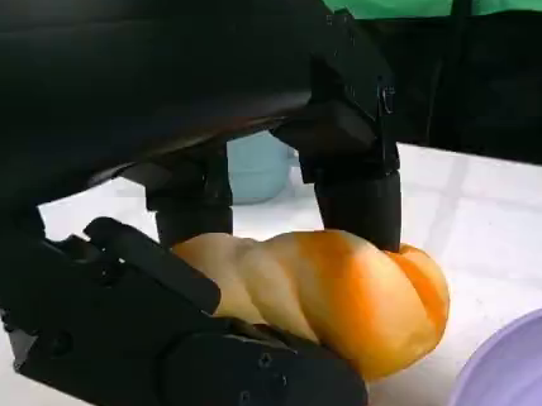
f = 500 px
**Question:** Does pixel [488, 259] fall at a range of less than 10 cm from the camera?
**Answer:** Nope

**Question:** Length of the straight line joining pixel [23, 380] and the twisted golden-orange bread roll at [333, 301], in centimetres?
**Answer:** 13.9

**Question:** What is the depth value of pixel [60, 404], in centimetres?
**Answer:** 18.5

